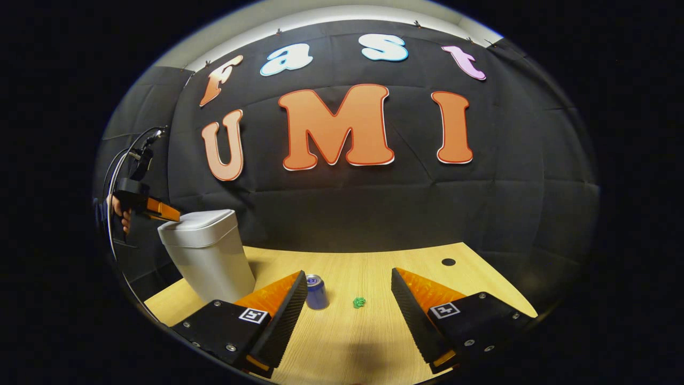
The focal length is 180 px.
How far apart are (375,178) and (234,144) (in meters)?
0.570

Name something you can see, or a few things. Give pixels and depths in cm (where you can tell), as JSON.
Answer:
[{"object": "white bin", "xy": [206, 256], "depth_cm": 29.9}, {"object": "wooden tabletop", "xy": [374, 342]}, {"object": "blue can", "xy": [316, 292], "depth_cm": 35.5}]

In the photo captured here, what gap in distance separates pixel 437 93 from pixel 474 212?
55.1 centimetres

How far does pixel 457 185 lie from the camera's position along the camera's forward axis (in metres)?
0.534

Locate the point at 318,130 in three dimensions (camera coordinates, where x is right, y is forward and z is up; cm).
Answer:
(-7.4, 51.5, 24.7)

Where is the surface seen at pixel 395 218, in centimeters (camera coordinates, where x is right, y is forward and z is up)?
(19.7, 60.1, -8.6)

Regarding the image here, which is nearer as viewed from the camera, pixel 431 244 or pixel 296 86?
pixel 296 86

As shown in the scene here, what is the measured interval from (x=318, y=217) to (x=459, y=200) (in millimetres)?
549

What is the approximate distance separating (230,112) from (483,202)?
1.154m

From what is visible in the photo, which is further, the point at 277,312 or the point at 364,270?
the point at 364,270

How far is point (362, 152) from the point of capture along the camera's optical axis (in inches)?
20.75

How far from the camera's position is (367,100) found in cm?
47.4

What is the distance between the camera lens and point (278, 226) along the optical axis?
66.0cm

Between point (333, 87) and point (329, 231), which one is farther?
point (329, 231)

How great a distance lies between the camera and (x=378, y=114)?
0.485 meters

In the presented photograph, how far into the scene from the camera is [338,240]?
0.655 meters

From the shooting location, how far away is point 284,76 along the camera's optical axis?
47.9cm

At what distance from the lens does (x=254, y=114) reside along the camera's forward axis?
0.526 m
